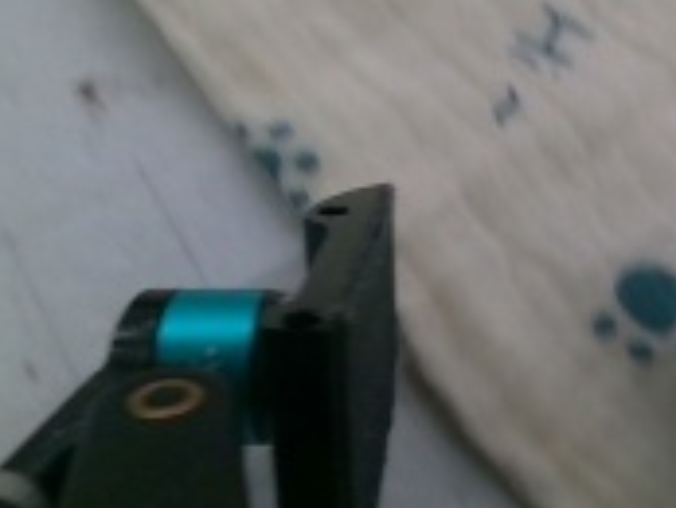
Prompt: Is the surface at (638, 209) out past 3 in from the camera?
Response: Yes.

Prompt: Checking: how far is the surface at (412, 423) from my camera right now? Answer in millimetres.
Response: About 109 mm.

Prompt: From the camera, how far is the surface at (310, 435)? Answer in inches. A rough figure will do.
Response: About 3 in.

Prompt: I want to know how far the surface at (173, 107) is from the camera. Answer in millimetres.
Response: About 134 mm.

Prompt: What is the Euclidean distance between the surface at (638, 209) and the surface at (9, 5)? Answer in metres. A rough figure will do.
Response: About 0.11 m.

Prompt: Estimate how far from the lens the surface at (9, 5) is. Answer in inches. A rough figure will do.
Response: About 6 in.

